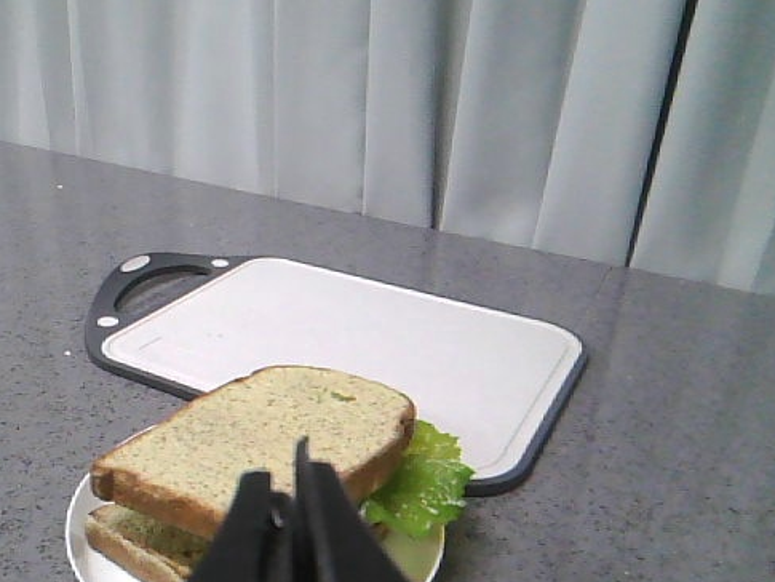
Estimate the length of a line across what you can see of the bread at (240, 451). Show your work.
Actual size ~ 15.9 cm
Edges: (93, 488), (415, 409)
Size in pixels = sqrt((415 - 93)**2 + (488 - 409)**2) = 332 px
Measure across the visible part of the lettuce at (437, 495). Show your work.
Actual size ~ 3.5 cm
Edges: (398, 470), (461, 511)
Size in pixels = sqrt((461 - 398)**2 + (511 - 470)**2) = 75 px
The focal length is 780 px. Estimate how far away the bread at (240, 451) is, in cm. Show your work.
Depth = focal length * actual size / size in pixels = 780 * 15.9 / 332 = 37.4 cm
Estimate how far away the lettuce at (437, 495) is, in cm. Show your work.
Depth = focal length * actual size / size in pixels = 780 * 3.5 / 75 = 36.4 cm
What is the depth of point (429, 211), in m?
0.845
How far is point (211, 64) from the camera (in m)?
0.919
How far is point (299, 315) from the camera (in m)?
0.628
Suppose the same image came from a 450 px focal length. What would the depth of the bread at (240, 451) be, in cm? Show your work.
Depth = focal length * actual size / size in pixels = 450 * 15.9 / 332 = 21.6 cm
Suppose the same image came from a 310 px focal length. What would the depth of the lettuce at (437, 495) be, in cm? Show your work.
Depth = focal length * actual size / size in pixels = 310 * 3.5 / 75 = 14.5 cm
